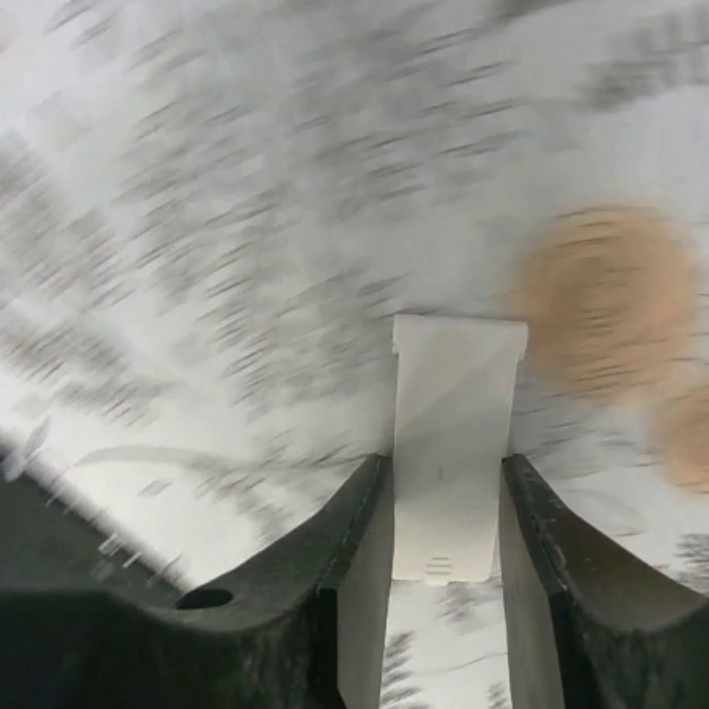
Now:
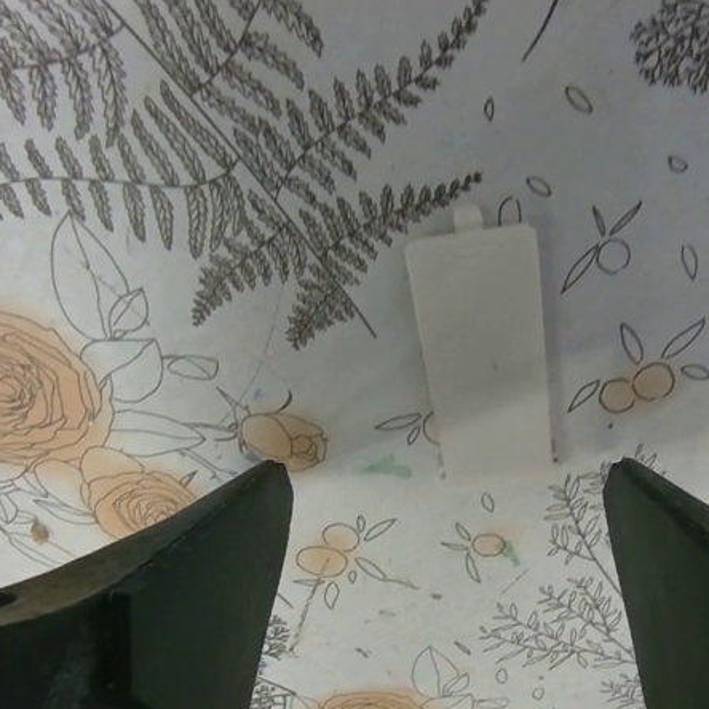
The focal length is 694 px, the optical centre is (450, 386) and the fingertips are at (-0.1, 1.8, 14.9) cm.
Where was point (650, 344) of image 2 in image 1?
out of view
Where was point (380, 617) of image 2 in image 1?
out of view
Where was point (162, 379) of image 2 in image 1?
out of view
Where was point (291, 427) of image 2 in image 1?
out of view
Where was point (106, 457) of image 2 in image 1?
[681, 371]
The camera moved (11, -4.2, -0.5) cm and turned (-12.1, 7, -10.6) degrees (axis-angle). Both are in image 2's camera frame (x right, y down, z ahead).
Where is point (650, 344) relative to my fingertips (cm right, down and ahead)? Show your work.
Match in image 1: out of view, so can't triangulate
Depth ≈ 14.1 cm
Right of the camera = (x - centre x) × depth / focal length = (650 - 450) × 14.1 / 694 = 4.1 cm
Down from the camera = (y - centre y) × depth / focal length = (344 - 386) × 14.1 / 694 = -0.9 cm
From the fingertips = (right, down, depth) - fingertips = (4.1, -0.9, 14.1) - (-0.1, 1.8, 14.9) = (4.2, -2.7, -0.8) cm
Would the fingertips close on that exact spot? no
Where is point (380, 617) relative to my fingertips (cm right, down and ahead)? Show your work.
Match in image 1: out of view, so can't triangulate
Depth ≈ 18.7 cm
Right of the camera = (x - centre x) × depth / focal length = (380 - 450) × 18.7 / 694 = -1.9 cm
Down from the camera = (y - centre y) × depth / focal length = (617 - 386) × 18.7 / 694 = 6.2 cm
From the fingertips = (right, down, depth) - fingertips = (-1.9, 6.2, 18.7) - (-0.1, 1.8, 14.9) = (-1.8, 4.4, 3.8) cm
Would the fingertips close on that exact spot? no
